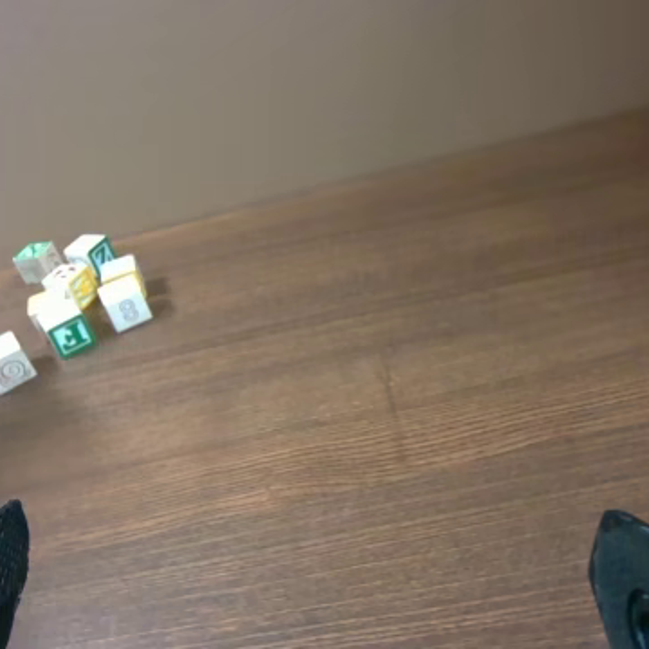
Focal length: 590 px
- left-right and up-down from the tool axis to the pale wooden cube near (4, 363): 8.8 in left; 5.2 in down
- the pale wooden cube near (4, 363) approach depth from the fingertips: 11.8 in
